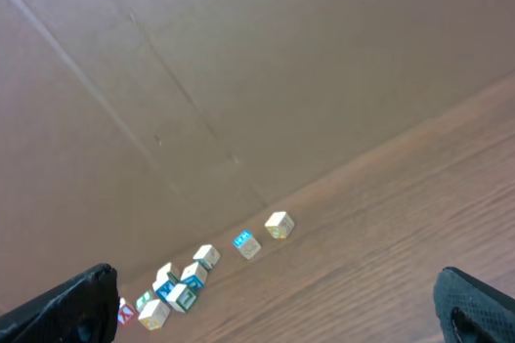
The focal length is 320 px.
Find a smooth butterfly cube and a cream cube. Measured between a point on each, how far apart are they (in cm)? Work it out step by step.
Smooth butterfly cube: at (245, 243), depth ≈ 50.8 cm
Cream cube: at (280, 224), depth ≈ 50.1 cm
Offset in the image plane ≈ 6.5 cm
Depth offset = 50.8 - 50.1 = 0.7 cm
Distance = √(offset in the image plane² + depth offset²) = √(6.5² + 0.7²) = 6.5 cm
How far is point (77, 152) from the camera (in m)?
0.619
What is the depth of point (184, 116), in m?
0.583
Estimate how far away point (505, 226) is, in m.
0.301
